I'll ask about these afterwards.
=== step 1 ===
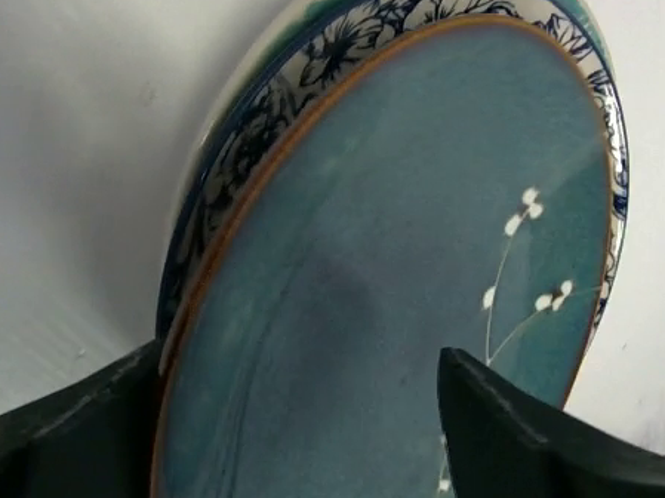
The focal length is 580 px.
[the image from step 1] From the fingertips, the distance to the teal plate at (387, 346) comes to 58 mm.
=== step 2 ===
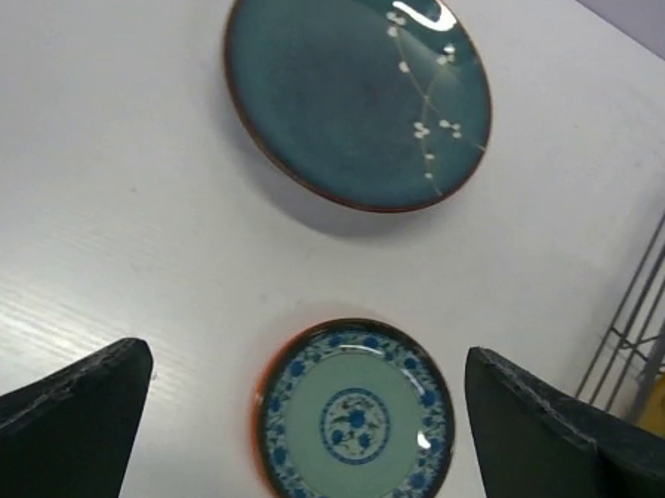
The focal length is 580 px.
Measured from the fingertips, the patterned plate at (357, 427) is 280 mm away.
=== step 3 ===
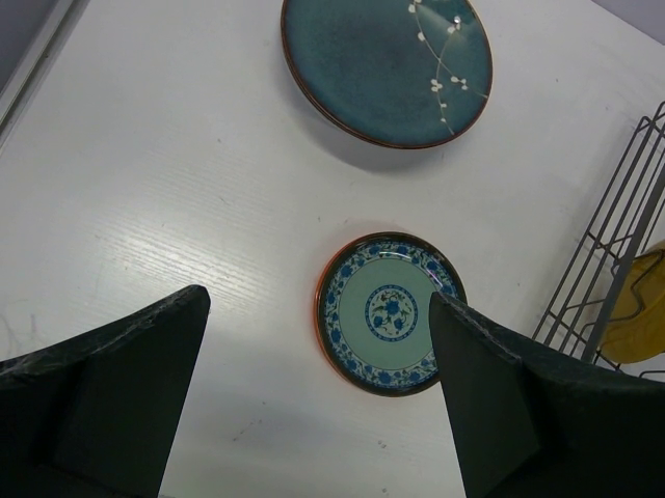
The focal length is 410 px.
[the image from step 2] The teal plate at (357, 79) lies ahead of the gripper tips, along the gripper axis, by 327 mm.
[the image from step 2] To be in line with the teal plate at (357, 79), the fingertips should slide 26 mm right.
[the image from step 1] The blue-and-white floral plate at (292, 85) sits 151 mm from the camera.
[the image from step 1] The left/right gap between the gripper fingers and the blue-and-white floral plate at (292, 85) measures 3 mm left.
